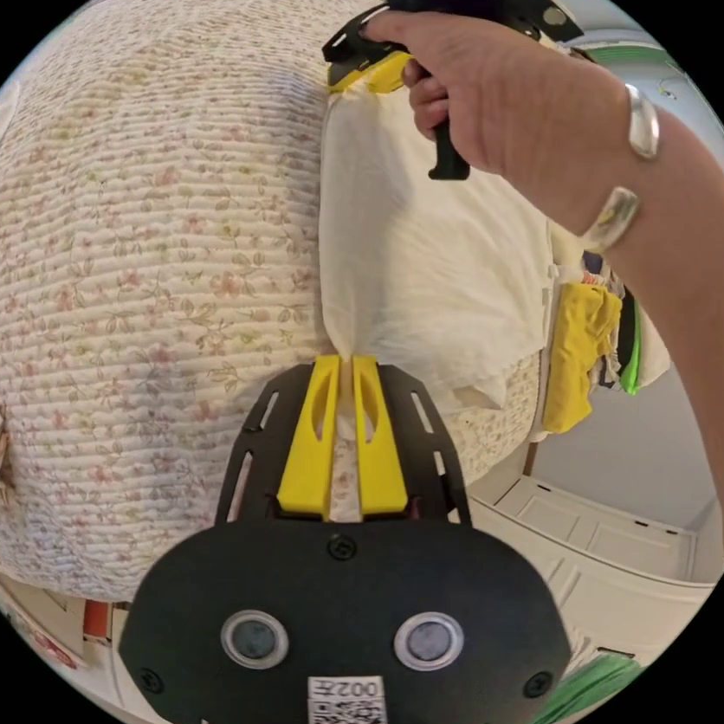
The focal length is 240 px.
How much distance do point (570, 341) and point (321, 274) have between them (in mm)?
446

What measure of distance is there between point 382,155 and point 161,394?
252 millimetres

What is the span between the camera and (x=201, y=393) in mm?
134

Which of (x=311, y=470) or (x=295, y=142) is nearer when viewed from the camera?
(x=311, y=470)

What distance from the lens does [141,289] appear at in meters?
0.108

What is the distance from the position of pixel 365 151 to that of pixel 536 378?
0.459 metres

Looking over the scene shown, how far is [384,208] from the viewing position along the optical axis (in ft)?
0.591

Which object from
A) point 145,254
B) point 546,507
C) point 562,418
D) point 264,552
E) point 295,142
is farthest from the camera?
point 546,507

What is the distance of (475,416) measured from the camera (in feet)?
0.971

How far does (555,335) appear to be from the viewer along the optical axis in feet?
1.189

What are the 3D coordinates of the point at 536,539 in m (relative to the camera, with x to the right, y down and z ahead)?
(0.934, 0.944, 0.893)

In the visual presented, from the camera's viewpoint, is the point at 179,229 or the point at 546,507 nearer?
the point at 179,229

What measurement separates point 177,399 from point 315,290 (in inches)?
4.78

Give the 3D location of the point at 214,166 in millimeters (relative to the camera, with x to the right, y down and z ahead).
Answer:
(-101, -135, 116)

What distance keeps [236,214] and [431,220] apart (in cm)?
17.1

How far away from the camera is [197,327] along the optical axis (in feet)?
0.423

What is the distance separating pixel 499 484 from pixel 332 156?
2.620m

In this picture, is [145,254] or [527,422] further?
[527,422]

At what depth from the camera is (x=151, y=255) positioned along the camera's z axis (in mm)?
108

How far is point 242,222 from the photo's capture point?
135mm

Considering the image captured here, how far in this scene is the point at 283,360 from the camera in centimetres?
16.4

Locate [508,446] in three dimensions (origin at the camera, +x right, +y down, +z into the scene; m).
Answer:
(0.270, 0.155, 0.388)

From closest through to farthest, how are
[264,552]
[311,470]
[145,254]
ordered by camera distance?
1. [264,552]
2. [311,470]
3. [145,254]
